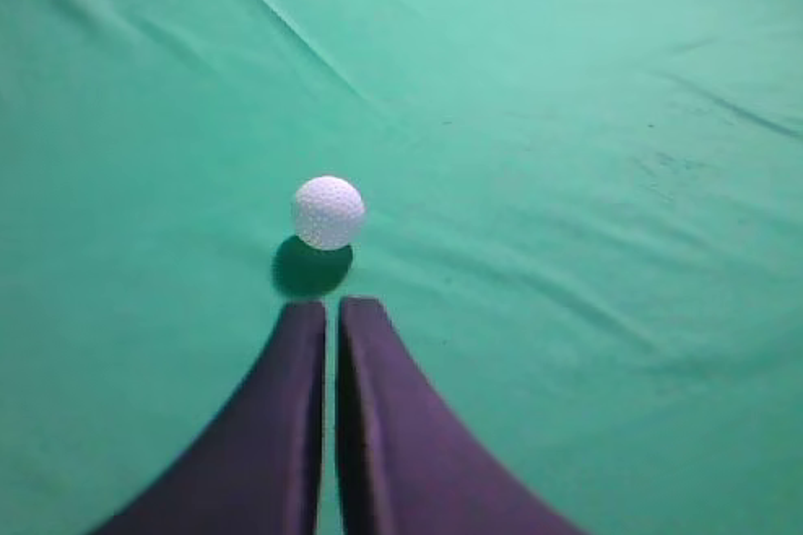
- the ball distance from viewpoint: 41.2 cm
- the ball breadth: 3.8 cm
